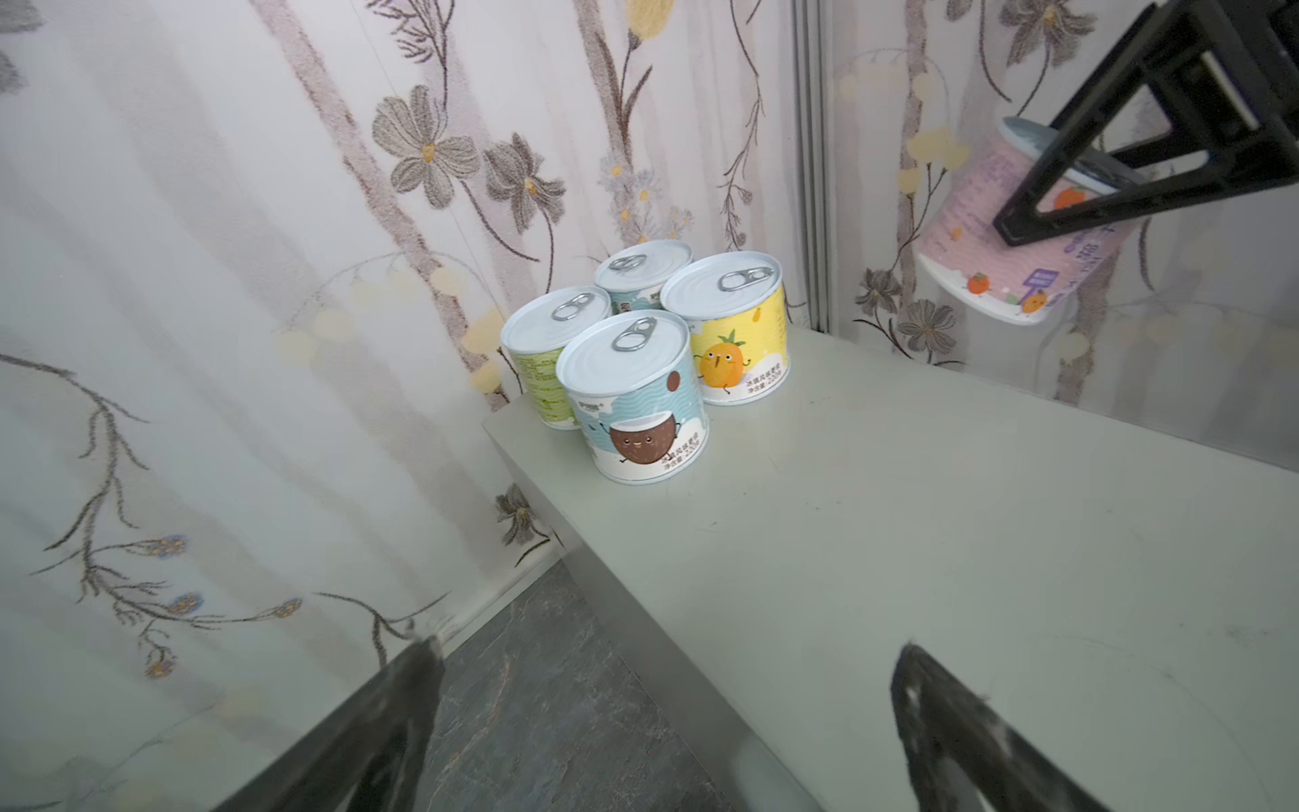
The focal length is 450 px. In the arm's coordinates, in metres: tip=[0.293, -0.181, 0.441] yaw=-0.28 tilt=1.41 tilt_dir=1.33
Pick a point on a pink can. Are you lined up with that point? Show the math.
Pink can: at (1012, 283)
Where the gripper would land if it went straight down: (726, 802)
Offset right in the image ≈ 0.165 m
Offset up in the image ≈ 0.155 m
Image right, in the arm's axes = (cos(yaw), sin(yaw)) = (cos(-0.28), sin(-0.28)) = (0.961, -0.276)
Image up, in the arm's axes = (-sin(yaw), cos(yaw)) = (0.276, 0.961)
Move = offset right × image right + offset up × image up = 0.165 × (0.961, -0.276) + 0.155 × (0.276, 0.961) = (0.201, 0.103) m
New position = tip + move = (0.293, -0.181) + (0.201, 0.103) = (0.494, -0.078) m
Length of the move = √(0.201² + 0.103²) = 0.226 m
Lined up (within 0.02 m)? 0.226 ≥ 0.02, so no
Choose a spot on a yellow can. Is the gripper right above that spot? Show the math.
Yellow can: at (728, 291)
Where the gripper would land if it went straight down: (726, 802)
Offset right in the image ≈ 0.037 m
Offset up in the image ≈ 0.207 m
Image right, in the arm's axes = (cos(yaw), sin(yaw)) = (cos(-0.28), sin(-0.28)) = (0.961, -0.276)
Image up, in the arm's axes = (-sin(yaw), cos(yaw)) = (0.276, 0.961)
Move = offset right × image right + offset up × image up = 0.037 × (0.961, -0.276) + 0.207 × (0.276, 0.961) = (0.093, 0.189) m
New position = tip + move = (0.293, -0.181) + (0.093, 0.189) = (0.386, 0.008) m
Length of the move = √(0.093² + 0.189²) = 0.211 m
Lined up (within 0.02 m)? 0.211 ≥ 0.02, so no
